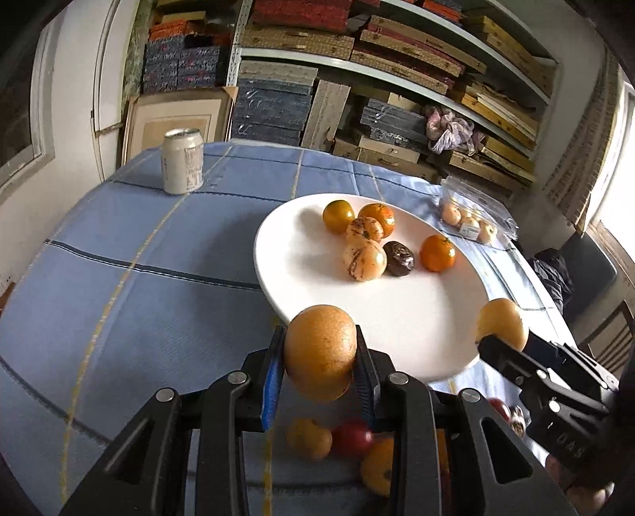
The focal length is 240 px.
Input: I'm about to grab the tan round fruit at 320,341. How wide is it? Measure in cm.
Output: 2.9 centimetres
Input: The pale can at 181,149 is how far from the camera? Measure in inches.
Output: 10.0 inches
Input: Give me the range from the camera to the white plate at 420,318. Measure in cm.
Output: 22.5 centimetres
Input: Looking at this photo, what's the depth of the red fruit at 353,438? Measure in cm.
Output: 12.0 centimetres
